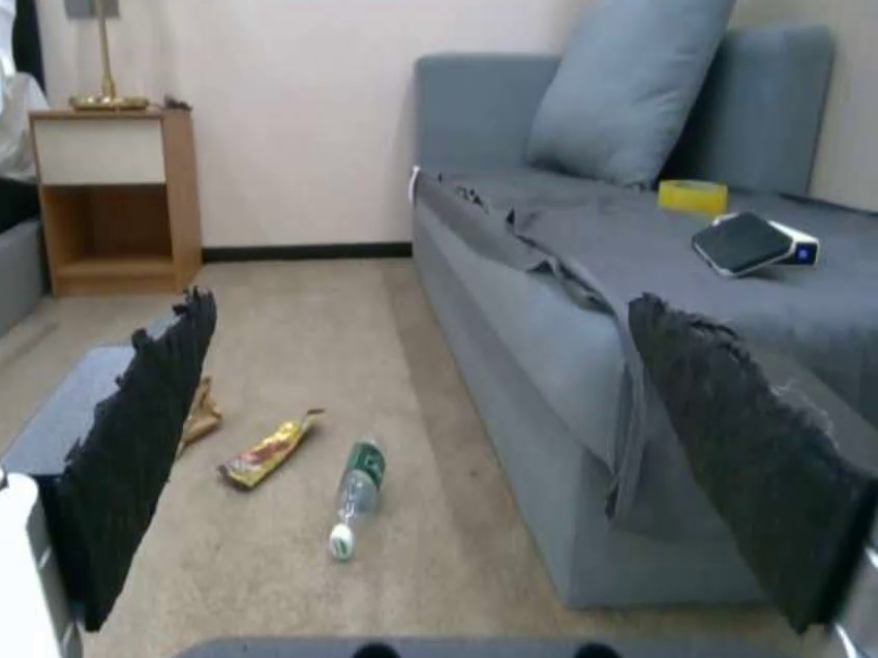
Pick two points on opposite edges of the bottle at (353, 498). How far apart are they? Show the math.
Real size ~ 6.4 cm
Opposite edges: (337, 495), (377, 504)
Size in the image = sqrt((377 - 337)**2 + (504 - 495)**2) = 41 px
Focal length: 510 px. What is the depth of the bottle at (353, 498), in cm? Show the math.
Depth = focal length * real size / size in the image = 510 * 6.4 / 41 = 79.6 cm
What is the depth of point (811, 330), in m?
0.522
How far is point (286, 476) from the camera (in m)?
0.870
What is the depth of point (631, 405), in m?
0.500
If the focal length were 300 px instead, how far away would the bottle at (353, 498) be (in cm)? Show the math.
Depth = focal length * real size / size in the image = 300 * 6.4 / 41 = 46.8 cm
